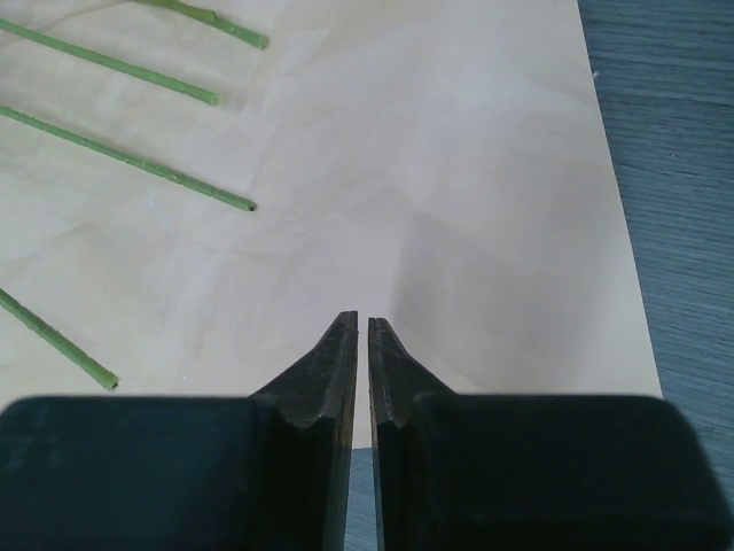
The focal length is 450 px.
Query: State how much farther from the camera the surface at (82, 361) is than the surface at (435, 117).
1: 0.053 m 2: 0.028 m 3: 0.015 m
Result: 1
Query: Need depth of the surface at (387, 52) from the camera.
1: 0.304 m 2: 0.213 m 3: 0.434 m
Result: 2
Query: What distance separates the surface at (207, 87) from the camera?
1: 0.333 m 2: 0.237 m
Result: 2
Query: Give the depth of the surface at (30, 115) relative to the camera.
1: 0.485 m 2: 0.263 m
Result: 2
